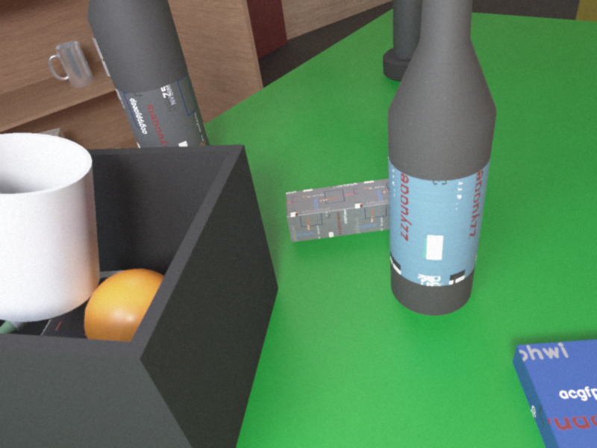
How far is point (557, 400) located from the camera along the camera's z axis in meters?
0.333

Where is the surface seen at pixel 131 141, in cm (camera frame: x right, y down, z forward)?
(-60.1, -29.7, 171.1)

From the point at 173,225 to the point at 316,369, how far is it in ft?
0.601

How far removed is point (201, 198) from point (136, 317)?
0.401ft

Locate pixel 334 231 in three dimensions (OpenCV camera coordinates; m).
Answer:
(0.040, 0.008, 0.530)

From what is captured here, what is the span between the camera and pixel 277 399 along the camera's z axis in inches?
15.39

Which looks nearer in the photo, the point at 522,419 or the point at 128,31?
the point at 522,419

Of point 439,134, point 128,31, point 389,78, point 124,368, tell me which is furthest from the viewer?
point 389,78

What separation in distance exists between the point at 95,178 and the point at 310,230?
0.226 m

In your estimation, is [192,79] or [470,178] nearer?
[470,178]

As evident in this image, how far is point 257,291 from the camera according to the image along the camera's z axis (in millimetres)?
417

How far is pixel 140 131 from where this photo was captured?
570 millimetres

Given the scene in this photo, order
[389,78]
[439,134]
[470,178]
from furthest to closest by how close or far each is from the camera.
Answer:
1. [389,78]
2. [470,178]
3. [439,134]

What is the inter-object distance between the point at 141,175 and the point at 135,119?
0.185 metres

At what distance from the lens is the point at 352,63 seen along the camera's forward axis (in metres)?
0.912

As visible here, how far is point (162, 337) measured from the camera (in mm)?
252

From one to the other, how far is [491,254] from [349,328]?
0.555 ft

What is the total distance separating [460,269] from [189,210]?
240mm

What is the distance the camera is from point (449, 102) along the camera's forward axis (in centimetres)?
31.0

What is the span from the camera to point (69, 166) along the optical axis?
345 mm

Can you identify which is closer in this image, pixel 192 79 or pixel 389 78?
pixel 389 78

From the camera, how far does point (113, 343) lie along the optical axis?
24.0cm

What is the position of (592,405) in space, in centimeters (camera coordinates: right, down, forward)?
(20.3, 12.5, 32.8)
